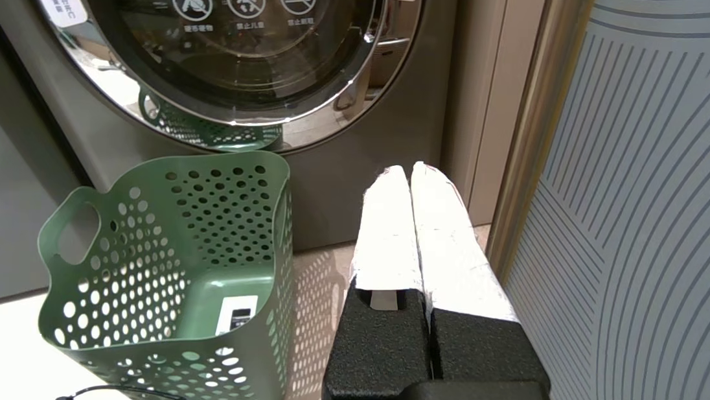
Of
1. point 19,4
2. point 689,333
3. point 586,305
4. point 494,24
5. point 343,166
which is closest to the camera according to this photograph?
point 689,333

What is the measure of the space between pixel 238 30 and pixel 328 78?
0.514ft

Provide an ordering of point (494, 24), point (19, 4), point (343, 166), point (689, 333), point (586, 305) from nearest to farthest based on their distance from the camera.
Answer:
point (689, 333), point (586, 305), point (19, 4), point (494, 24), point (343, 166)

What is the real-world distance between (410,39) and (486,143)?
275mm

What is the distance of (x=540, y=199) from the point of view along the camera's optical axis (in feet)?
1.26

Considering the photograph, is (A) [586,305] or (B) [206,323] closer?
(A) [586,305]

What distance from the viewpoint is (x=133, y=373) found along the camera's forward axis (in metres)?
0.50

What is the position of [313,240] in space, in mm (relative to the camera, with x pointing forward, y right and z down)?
(950, -94, 89)

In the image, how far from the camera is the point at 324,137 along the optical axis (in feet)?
2.47

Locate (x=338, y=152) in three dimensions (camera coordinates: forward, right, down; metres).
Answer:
(0.797, -0.031, -0.091)

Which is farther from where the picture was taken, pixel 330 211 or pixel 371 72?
pixel 330 211

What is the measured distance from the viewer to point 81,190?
61.1 cm

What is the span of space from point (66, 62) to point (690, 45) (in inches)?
28.91

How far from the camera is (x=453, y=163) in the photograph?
0.91 m

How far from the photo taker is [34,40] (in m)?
0.59

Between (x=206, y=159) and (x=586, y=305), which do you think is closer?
(x=586, y=305)

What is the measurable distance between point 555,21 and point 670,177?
5.58 inches

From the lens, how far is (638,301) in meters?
0.34

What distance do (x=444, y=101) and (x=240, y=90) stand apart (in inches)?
14.63

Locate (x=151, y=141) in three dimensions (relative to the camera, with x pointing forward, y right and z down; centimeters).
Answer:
(71.5, -34.0, -9.9)

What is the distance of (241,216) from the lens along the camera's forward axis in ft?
2.71

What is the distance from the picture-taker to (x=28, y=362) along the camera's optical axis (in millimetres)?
796

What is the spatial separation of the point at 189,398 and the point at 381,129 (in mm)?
530
